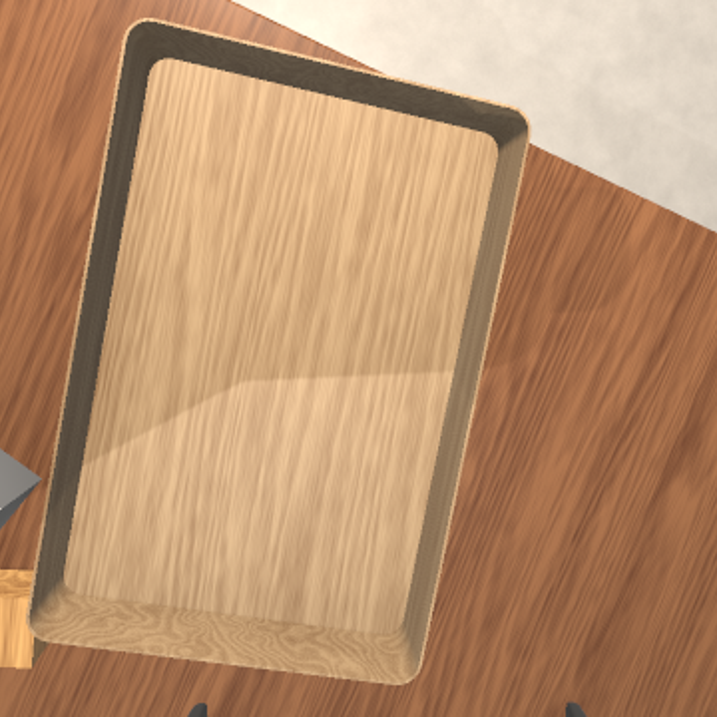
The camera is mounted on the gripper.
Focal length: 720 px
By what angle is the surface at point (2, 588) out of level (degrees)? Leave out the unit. 89
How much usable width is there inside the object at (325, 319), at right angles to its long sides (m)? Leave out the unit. 0.206
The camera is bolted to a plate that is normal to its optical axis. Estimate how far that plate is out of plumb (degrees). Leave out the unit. 83
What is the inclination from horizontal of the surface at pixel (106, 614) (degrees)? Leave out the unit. 90
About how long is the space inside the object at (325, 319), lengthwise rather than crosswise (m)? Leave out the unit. 0.314
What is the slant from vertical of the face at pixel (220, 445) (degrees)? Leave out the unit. 90
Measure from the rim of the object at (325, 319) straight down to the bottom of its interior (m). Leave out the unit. 0.056
